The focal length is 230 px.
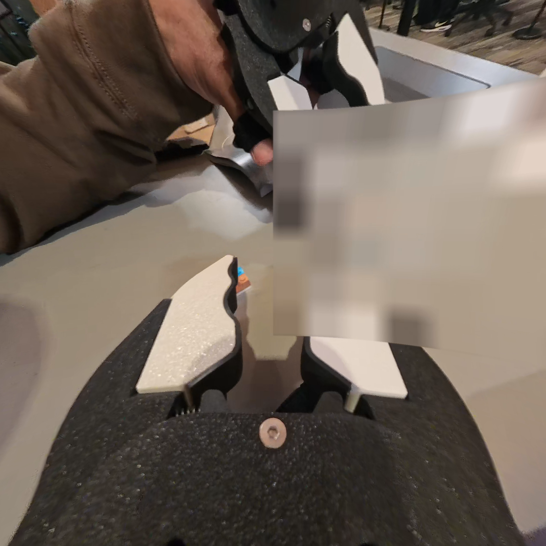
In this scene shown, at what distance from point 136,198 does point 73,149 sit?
80 mm

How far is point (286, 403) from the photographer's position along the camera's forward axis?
0.148 metres

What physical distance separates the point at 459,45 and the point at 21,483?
405.6cm

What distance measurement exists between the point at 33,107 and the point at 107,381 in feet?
0.839

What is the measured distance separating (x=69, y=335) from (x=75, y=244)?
112 millimetres

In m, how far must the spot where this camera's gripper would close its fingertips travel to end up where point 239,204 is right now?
0.136

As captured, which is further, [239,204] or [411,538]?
[239,204]

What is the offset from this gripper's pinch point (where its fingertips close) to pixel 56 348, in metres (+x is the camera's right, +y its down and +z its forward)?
(-0.178, 0.070, 0.044)

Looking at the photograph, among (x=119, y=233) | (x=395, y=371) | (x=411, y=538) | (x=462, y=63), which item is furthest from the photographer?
(x=462, y=63)

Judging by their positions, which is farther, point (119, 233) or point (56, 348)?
point (119, 233)

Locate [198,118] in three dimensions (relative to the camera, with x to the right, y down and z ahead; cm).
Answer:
(-7.0, -14.4, 21.4)

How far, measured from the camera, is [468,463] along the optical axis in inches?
1.95

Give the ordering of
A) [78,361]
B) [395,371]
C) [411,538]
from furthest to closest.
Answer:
[78,361] → [395,371] → [411,538]

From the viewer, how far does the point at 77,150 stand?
20.8 cm

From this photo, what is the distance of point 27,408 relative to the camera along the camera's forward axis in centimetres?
16.5

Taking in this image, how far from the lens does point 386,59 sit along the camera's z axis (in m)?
0.415

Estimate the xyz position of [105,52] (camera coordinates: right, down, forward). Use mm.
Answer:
(-122, -160, 167)

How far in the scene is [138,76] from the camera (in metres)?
0.177

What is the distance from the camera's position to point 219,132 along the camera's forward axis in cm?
34.3

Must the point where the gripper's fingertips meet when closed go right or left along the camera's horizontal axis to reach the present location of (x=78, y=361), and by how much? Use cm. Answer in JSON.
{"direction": "left", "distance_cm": 15.2}

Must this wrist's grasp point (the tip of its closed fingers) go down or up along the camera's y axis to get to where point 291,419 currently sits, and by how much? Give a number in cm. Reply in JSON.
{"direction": "down", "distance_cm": 4.2}

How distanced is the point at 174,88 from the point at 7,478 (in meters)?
0.292

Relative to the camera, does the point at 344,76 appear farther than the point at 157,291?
No

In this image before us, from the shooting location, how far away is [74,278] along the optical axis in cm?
22.7

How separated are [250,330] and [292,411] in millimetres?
61

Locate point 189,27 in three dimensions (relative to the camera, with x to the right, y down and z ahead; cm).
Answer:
(-5.4, -16.0, 14.9)

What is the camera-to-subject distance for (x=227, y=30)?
12.4cm
